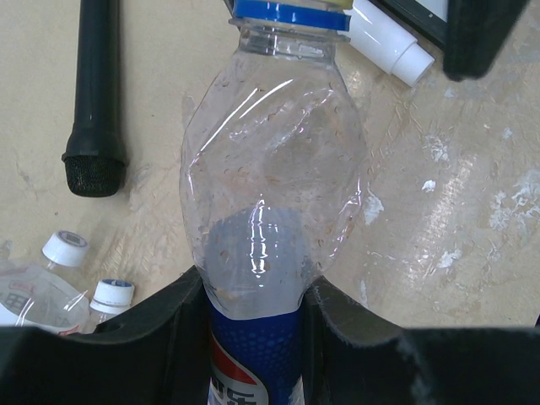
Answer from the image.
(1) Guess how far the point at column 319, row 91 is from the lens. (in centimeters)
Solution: 8.2 centimeters.
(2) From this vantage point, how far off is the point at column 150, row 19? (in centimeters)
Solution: 32.2 centimeters.
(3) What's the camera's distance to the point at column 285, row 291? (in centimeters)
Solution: 9.2 centimeters.
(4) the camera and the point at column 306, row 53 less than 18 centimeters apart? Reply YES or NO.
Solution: YES.
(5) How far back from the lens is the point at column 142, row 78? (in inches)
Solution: 12.5 inches.
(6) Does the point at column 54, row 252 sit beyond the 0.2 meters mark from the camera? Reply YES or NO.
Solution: YES.
